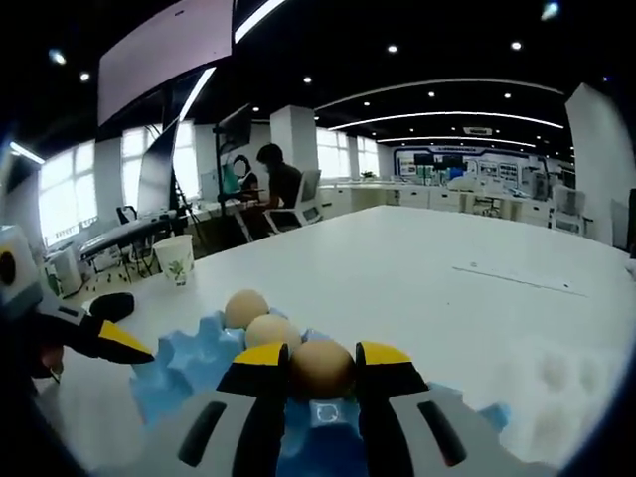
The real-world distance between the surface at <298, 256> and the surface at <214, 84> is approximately 3.88 meters.
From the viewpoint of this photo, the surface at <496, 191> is 2.11 meters away.
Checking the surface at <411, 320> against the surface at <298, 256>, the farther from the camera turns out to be the surface at <298, 256>.
